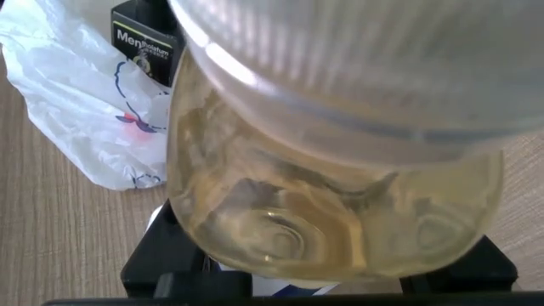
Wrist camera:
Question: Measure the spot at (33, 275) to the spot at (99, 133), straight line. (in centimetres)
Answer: approximately 9.8 centimetres

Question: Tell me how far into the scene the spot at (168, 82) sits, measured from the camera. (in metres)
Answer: approximately 0.237 metres

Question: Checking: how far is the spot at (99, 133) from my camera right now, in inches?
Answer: approximately 7.9 inches

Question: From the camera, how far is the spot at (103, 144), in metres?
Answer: approximately 0.203 metres

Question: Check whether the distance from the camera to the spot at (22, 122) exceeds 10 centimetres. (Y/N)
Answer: Y

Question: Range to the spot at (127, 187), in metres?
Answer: approximately 0.214 metres

